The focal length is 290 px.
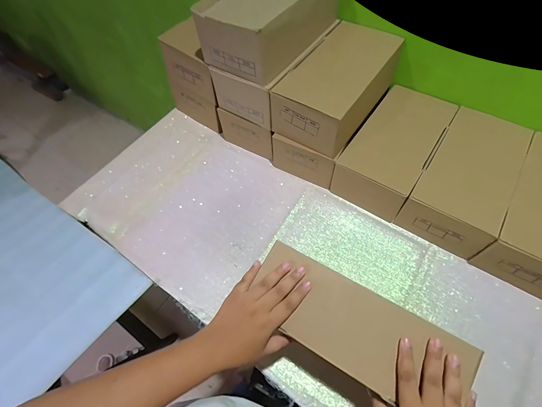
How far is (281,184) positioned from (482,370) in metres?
0.469

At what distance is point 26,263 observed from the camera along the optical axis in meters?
0.583

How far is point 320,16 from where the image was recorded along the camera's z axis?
0.560m

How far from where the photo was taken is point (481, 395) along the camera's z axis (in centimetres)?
43.3

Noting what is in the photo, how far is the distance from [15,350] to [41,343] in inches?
1.66

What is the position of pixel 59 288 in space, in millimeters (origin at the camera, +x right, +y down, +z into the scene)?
(-385, 154, 535)

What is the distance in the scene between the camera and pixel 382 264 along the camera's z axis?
543 millimetres

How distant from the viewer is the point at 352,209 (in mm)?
604

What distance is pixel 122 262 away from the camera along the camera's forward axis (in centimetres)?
56.0

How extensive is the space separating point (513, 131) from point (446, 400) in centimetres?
52.1

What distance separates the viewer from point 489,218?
0.473m

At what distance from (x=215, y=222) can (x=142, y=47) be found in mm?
1130

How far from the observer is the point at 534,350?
452 mm

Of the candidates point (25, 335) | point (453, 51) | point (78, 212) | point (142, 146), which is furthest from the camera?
point (142, 146)

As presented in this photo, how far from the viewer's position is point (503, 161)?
20.98 inches

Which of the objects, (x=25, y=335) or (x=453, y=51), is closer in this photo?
(x=25, y=335)

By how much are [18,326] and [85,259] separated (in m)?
0.146

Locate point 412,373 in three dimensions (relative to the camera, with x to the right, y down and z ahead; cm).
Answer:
(15.3, 18.2, 31.6)

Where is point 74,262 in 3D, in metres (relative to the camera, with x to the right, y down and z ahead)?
(-0.378, 0.114, 0.565)

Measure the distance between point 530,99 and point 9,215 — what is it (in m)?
1.060

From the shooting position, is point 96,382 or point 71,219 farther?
point 71,219

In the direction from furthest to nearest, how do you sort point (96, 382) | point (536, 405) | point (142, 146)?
point (142, 146) > point (536, 405) > point (96, 382)
